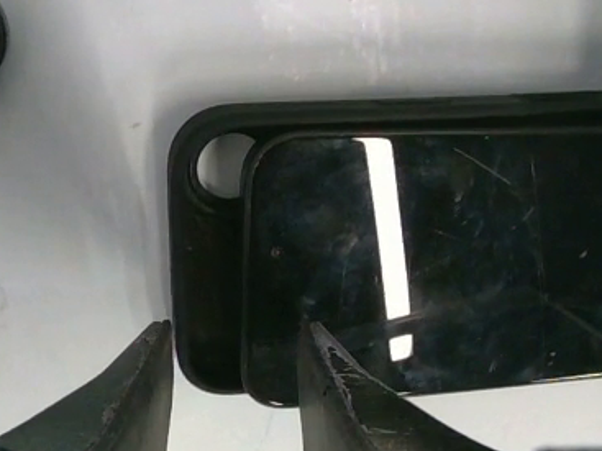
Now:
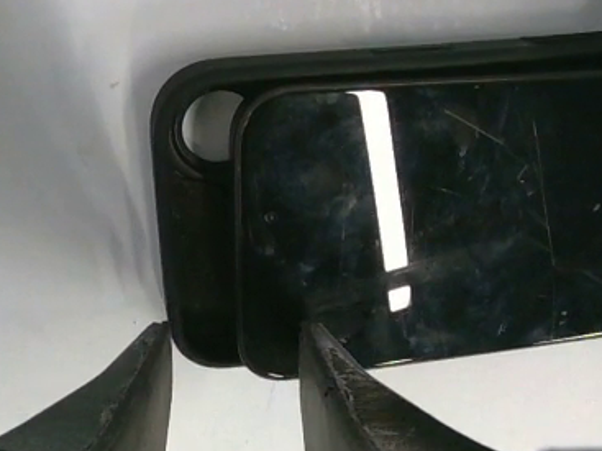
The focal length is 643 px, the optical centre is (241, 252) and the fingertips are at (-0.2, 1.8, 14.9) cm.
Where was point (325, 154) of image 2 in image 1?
[330, 196]
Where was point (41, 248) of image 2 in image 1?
[59, 276]
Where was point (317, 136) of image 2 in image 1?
[323, 178]
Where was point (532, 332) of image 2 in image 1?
[522, 371]
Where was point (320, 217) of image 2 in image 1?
[323, 253]
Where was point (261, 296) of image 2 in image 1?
[264, 328]
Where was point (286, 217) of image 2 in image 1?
[291, 252]
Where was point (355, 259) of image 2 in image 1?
[354, 295]
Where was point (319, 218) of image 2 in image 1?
[322, 255]
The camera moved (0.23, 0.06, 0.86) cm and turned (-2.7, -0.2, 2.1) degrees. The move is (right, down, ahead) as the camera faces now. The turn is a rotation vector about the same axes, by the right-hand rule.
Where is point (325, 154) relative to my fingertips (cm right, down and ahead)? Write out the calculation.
Same point in image 1: (330, 196)
Lens distortion: small
Corrected for the turn = (330, 196) rotated by (2.7, 0.2, -2.1) degrees = (330, 162)
Shift in y = 162 - 154 = 8 px, too small to triangulate
Depth by eye ≈ 13.6 cm
Right of the camera = (x - centre x) × depth / focal length = (325 - 241) × 13.6 / 643 = 1.8 cm
Down from the camera = (y - centre y) × depth / focal length = (154 - 252) × 13.6 / 643 = -2.1 cm
Offset = (right, down, depth) - fingertips = (1.8, -2.1, 13.6) - (-0.2, 1.8, 14.9) = (2.0, -3.9, -1.3) cm
Between the fingers? no
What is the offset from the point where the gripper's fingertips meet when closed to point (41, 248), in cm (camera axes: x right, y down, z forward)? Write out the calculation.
Same point in image 1: (59, 276)
Lens distortion: small
Corrected for the turn = (59, 276) rotated by (2.7, 0.2, -2.1) degrees = (62, 252)
Shift in x = 62 - 41 = 21 px
Pixels from centre = 62 - 241 = -179 px
Depth = (focal length × move right - pixels from centre × move ahead) / shift = (643 × 0.23 - (-179) × 0.86) / 21 = (147.89 - (-153.94)) / 21 = 301.83 / 21 = 14.4 cm
Right of the camera = (x - centre x) × depth / focal length = (41 - 241) × 14.4 / 643 = -4.5 cm
Down from the camera = (y - centre y) × depth / focal length = (248 - 252) × 14.4 / 643 = -0.1 cm
Offset = (right, down, depth) - fingertips = (-4.5, -0.1, 14.4) - (-0.2, 1.8, 14.9) = (-4.3, -1.9, -0.5) cm
Between the fingers? maybe
